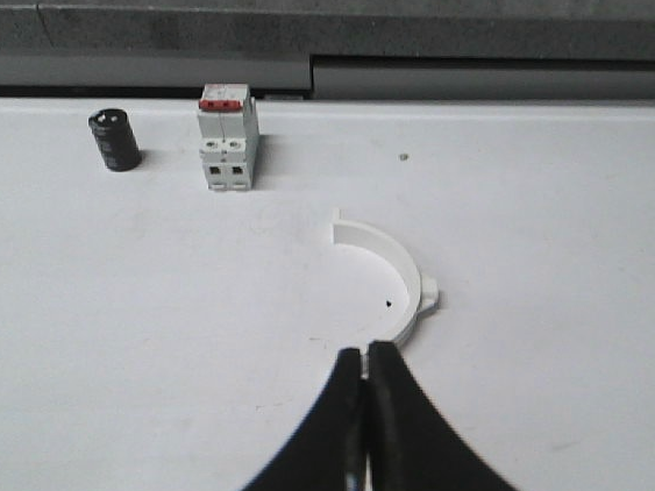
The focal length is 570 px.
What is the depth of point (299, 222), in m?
0.452
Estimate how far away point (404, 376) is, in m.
0.098
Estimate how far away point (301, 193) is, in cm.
47.6
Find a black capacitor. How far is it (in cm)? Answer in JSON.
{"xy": [108, 123], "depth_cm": 45.6}
